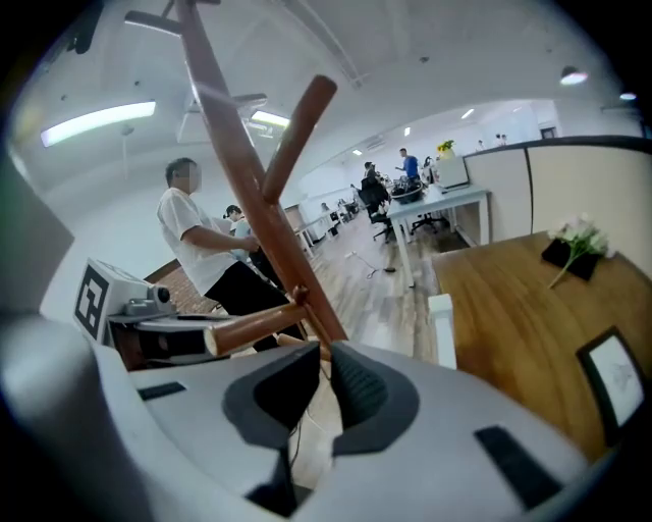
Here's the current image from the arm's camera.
> What's the camera's distance to the point at (456, 227) (feet)? Round it.
about 6 feet
> Is it more than 6 feet from the camera to the point at (216, 197)? Reply YES or NO.
YES
> Tell me the distance between the camera and the point at (456, 214). Measure in feet. Round it.
about 5 feet
> Which is further into the scene, the point at (206, 204) or the point at (274, 238)?
the point at (206, 204)
> Depth comparison between the point at (468, 253) and the point at (291, 125): which is farther?
the point at (468, 253)
